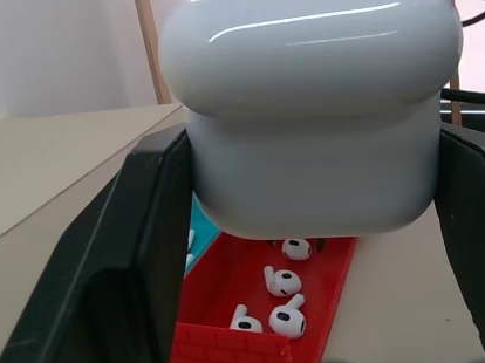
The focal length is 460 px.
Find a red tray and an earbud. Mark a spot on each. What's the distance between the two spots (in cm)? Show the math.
Red tray: at (225, 279), depth ≈ 28.5 cm
Earbud: at (285, 320), depth ≈ 23.4 cm
Gap across the image ≈ 3.5 cm
Depth gap = 28.5 − 23.4 = 5.1 cm
Straight-line distance = √(gap across the image² + depth gap²) = √(3.5² + 5.1²) = 6.2 cm
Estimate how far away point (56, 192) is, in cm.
49.0
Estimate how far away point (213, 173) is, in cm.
9.1
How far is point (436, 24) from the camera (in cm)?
7.3
